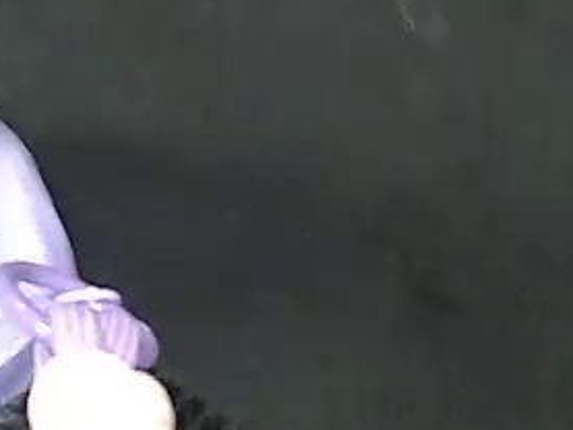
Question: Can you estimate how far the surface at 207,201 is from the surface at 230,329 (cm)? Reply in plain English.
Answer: The distance of the surface at 230,329 from the surface at 207,201 is about 3.4 centimetres.

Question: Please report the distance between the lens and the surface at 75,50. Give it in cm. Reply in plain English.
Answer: Seen from the camera, the surface at 75,50 lies at a depth of 22.7 centimetres.

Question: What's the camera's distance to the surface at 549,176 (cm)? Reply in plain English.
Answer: In this image, the depth of the surface at 549,176 is roughly 25.3 centimetres.

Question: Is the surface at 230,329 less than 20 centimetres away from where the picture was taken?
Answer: No

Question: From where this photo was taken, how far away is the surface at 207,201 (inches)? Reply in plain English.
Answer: Measured from the camera, the surface at 207,201 is 9.3 inches away.

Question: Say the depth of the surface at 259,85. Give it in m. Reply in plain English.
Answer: The camera is separated from the surface at 259,85 by 0.237 metres.

